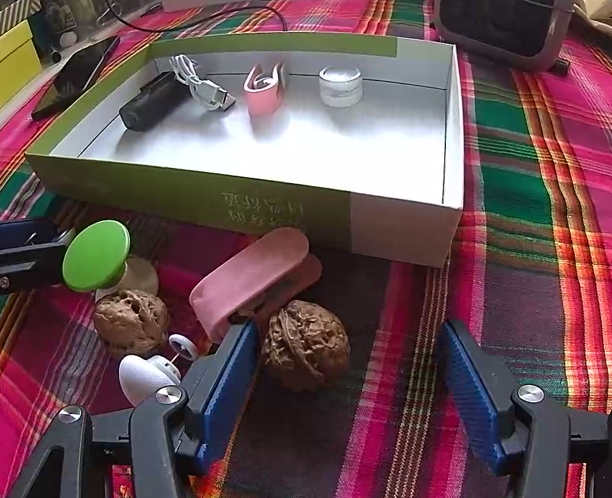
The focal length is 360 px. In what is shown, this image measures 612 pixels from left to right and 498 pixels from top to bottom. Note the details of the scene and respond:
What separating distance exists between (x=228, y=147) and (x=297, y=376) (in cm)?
13.9

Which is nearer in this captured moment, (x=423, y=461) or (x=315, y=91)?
(x=423, y=461)

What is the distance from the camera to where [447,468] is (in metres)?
0.09

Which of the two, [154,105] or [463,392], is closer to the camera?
[463,392]

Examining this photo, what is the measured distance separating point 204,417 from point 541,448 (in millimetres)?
74

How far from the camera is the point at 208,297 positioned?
11.8 cm

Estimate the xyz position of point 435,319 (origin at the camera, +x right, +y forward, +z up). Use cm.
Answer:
(4.7, 12.5, -2.7)

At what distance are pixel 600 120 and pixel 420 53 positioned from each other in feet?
0.50

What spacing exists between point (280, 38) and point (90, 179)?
0.508 feet

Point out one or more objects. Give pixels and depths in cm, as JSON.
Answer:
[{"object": "walnut", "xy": [306, 344], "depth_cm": 10.3}]

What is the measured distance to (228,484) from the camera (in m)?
0.10

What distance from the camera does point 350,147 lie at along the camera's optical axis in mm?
183

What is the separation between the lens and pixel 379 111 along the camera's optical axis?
20.0 cm

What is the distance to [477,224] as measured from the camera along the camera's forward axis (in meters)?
0.15

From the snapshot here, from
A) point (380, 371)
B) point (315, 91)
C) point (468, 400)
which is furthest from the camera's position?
point (315, 91)

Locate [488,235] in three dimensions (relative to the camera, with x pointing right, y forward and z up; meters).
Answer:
(0.080, 0.143, 0.005)

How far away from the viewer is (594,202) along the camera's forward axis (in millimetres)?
146

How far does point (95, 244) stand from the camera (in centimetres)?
12.6
